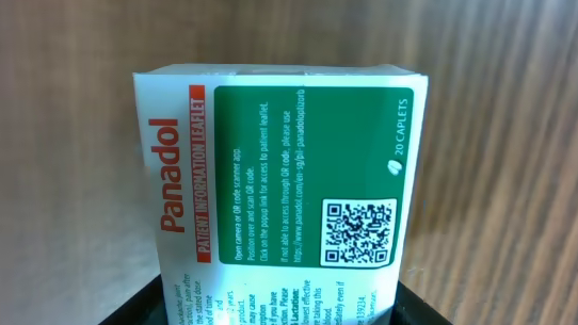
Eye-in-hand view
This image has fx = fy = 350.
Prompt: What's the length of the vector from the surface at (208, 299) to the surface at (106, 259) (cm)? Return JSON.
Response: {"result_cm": 5.4}

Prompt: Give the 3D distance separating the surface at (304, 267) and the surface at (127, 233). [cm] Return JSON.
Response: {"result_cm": 6.3}

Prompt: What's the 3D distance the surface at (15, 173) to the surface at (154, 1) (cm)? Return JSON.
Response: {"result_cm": 6.4}

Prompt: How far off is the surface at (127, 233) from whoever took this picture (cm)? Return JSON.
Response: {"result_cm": 10.4}

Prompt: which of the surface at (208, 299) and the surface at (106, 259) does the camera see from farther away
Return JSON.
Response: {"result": "surface at (106, 259)"}

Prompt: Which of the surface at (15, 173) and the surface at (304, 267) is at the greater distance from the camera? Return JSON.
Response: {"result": "surface at (15, 173)"}

